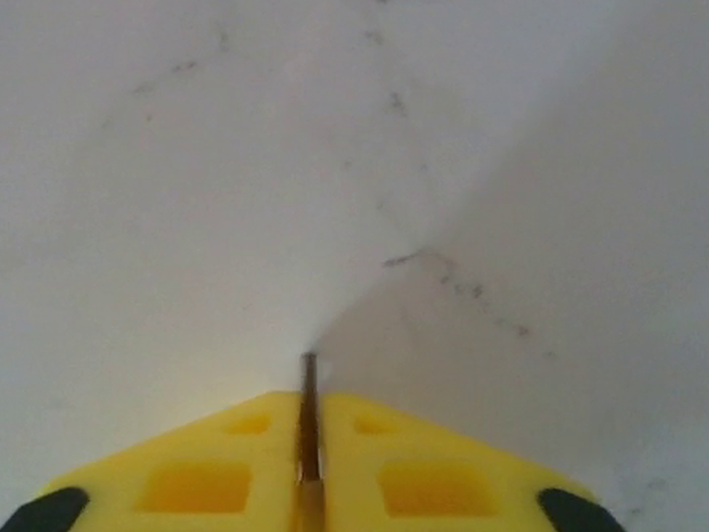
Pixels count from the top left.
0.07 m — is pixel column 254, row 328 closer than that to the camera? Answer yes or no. No.
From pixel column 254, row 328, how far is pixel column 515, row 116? My estimate is 0.050 m.
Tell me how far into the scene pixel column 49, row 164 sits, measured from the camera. Somewhere near 0.087 m.
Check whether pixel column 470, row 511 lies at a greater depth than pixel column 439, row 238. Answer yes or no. No.
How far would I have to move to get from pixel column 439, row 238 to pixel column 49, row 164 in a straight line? Estimated: 0.058 m.
